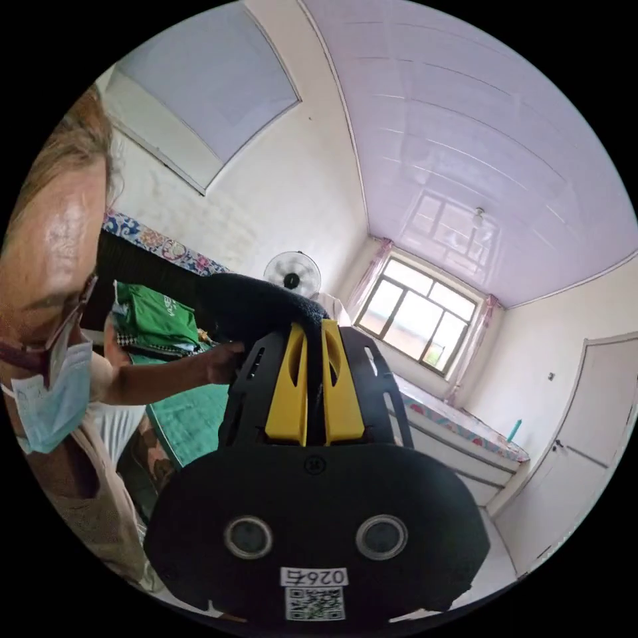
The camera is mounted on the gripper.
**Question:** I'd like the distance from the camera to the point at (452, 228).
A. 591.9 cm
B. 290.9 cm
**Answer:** B

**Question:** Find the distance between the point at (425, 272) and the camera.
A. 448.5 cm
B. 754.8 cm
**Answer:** A

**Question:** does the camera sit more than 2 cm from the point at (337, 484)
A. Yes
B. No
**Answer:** A

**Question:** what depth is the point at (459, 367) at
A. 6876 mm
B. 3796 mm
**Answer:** B

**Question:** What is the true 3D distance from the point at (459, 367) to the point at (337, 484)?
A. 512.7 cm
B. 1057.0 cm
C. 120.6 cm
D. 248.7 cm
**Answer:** A

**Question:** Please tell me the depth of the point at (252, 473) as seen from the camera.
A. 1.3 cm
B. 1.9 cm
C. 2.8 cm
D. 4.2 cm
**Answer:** D

